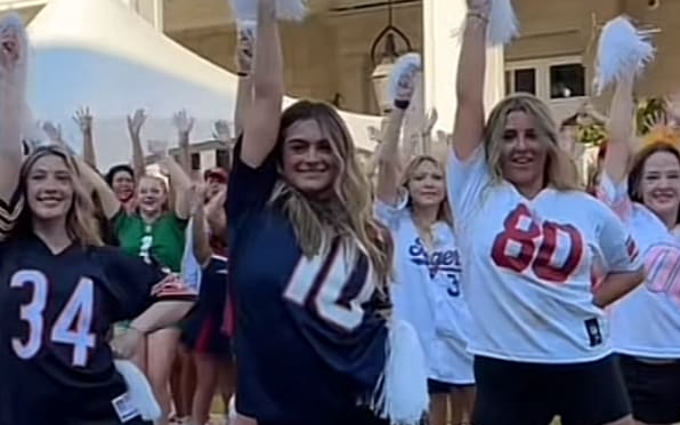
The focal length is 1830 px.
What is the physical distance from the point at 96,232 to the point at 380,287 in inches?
41.0

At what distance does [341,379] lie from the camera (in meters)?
4.89

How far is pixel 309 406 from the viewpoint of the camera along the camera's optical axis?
4.86 meters

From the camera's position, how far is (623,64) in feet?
21.1

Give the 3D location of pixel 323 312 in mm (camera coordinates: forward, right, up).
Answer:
(4915, -44, -268)

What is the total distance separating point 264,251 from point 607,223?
1.40 m

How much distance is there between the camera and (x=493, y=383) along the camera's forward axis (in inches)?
222

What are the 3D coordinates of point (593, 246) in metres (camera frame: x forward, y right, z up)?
(5.76, 0.79, -0.11)

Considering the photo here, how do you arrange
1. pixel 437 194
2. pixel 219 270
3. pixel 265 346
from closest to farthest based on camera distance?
pixel 265 346 < pixel 437 194 < pixel 219 270

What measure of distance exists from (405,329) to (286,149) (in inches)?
24.4

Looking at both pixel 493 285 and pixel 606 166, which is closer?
pixel 493 285

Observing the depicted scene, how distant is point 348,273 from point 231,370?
24.3 ft

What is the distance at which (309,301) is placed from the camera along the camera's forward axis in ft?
16.1

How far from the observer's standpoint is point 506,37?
574cm

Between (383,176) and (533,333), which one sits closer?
(533,333)

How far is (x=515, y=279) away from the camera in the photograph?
5.62 meters

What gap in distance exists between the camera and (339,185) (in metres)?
5.08

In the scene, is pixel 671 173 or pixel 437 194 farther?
pixel 437 194

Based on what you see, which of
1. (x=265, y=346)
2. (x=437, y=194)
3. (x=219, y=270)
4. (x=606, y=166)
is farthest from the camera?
(x=219, y=270)

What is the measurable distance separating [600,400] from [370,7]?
17.6m

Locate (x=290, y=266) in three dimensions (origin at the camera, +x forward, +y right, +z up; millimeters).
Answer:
(4918, -133, -146)

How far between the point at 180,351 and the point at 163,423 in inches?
21.2

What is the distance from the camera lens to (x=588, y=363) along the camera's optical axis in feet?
18.4
